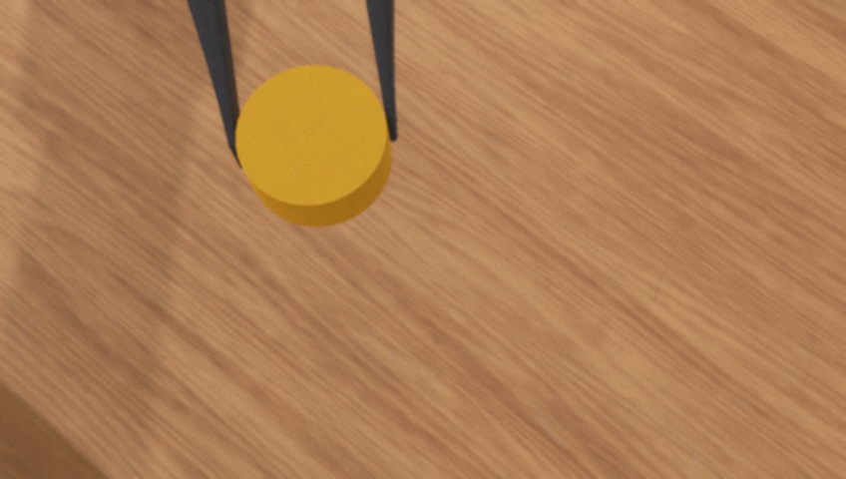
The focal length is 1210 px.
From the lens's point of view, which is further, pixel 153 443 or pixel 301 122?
pixel 153 443

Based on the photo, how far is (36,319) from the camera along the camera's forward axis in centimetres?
58.8

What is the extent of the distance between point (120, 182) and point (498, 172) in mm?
192

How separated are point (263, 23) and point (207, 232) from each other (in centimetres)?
12.5

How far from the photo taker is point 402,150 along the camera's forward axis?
0.622 metres

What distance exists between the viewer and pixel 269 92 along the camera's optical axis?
37.3 centimetres

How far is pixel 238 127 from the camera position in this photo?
0.370m

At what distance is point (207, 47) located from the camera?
14.94 inches

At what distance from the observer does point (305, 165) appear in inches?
14.34

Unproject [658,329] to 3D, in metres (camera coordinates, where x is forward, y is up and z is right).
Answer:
(0.583, -0.043, 0.113)

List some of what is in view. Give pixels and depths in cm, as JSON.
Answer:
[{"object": "cylinder", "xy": [314, 145], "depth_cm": 36.6}]

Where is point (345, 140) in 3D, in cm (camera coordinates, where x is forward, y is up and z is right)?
(36.6, 3.0, -2.3)

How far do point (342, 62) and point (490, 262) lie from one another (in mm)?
138

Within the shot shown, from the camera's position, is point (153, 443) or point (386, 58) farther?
point (153, 443)

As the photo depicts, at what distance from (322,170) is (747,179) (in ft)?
1.041

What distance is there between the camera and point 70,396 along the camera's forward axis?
57.2 cm

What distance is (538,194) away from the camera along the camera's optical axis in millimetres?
612

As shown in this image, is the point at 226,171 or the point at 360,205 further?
the point at 226,171
